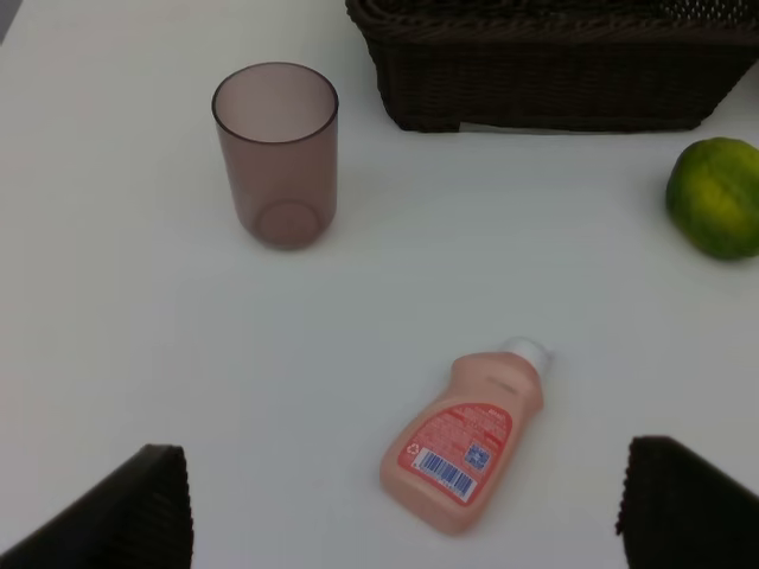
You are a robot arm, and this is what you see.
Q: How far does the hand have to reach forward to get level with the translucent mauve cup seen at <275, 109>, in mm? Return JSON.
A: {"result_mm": 343}
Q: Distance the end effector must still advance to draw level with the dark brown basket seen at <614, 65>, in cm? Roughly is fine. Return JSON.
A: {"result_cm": 39}
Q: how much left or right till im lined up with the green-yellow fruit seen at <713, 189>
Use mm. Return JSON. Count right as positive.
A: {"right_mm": 202}
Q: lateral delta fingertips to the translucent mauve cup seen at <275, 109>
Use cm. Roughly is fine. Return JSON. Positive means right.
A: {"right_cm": -7}
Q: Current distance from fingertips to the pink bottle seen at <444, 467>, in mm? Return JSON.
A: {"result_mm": 238}
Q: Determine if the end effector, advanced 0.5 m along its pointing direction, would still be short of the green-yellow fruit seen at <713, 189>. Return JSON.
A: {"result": false}
